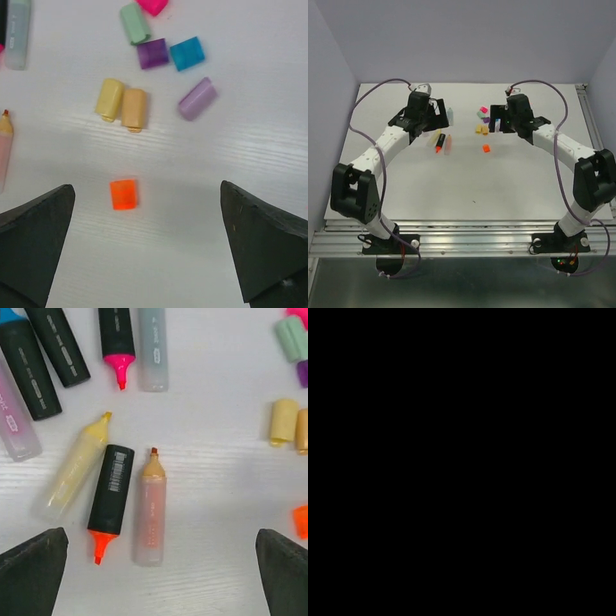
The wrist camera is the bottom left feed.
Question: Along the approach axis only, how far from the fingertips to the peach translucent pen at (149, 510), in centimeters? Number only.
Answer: 9.7

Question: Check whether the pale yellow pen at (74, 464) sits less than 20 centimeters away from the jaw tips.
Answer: yes

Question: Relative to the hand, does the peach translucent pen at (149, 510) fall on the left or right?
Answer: left

